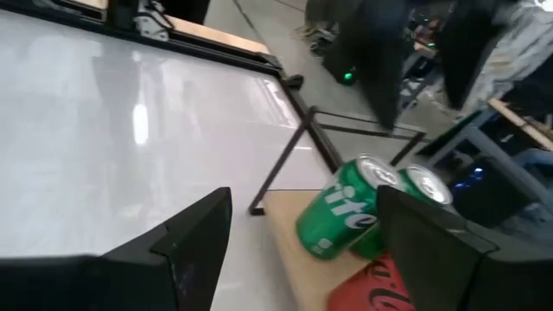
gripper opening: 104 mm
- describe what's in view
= A wrist or gripper camera view of green and red drink cans on a light wooden board with a dark metal frame, next to a glossy white surface, with a cluttered room behind.
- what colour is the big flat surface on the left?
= It's white.
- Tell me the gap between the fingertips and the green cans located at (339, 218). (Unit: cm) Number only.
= 19.3
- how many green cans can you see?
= There are two green cans.
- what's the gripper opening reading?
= The gripper opening reads 104 mm.
